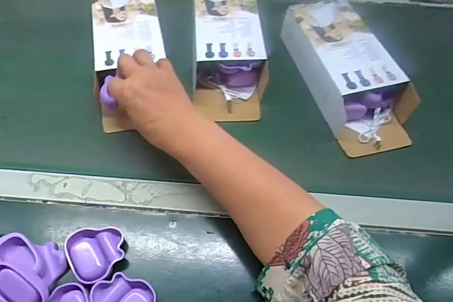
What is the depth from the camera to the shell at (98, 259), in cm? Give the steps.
Edges: (65, 253), (125, 253)
True span across the line of sight: about 6.7 cm
Span in the image = 125 - 65 = 60 px
Focal length: about 350 px
Distance from the camera = focal length * true span / span in the image = 350 * 6.7 / 60 = 39.1 cm
